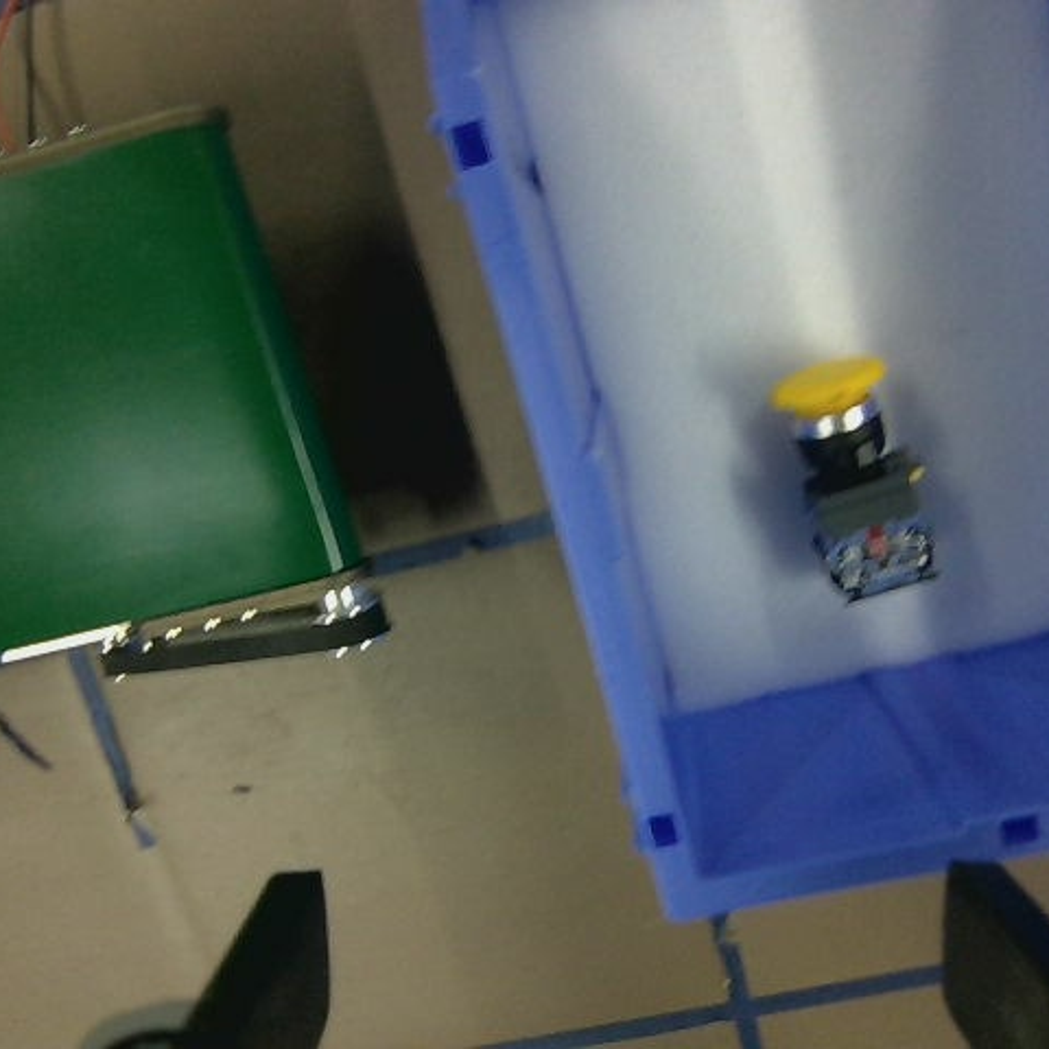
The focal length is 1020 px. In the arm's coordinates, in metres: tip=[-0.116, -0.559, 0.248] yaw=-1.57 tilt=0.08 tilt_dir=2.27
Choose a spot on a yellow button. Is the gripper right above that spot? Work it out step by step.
Yellow button: pixel (829, 387)
Spot straight below the gripper: (626, 664)
Gap right in the picture: about 0.066 m
Gap up in the picture: about 0.072 m
Picture right, in the arm's axes = (cos(yaw), sin(yaw)) = (cos(-1.57), sin(-1.57)) = (0.001, -1.000)
Picture up, in the arm's axes = (-sin(yaw), cos(yaw)) = (1.000, 0.001)
Move = gap right * picture right + gap up * picture up = 0.066 * (0.001, -1.000) + 0.072 * (1.000, 0.001) = (0.072, -0.066) m
Goal = tip + move = (-0.116, -0.559) + (0.072, -0.066) = (-0.044, -0.625) m
Distance to move = sqrt(0.072^2 + (-0.066)^2) = 0.098 m
Lined up (within 0.02 m)? 0.098 >= 0.02, so no
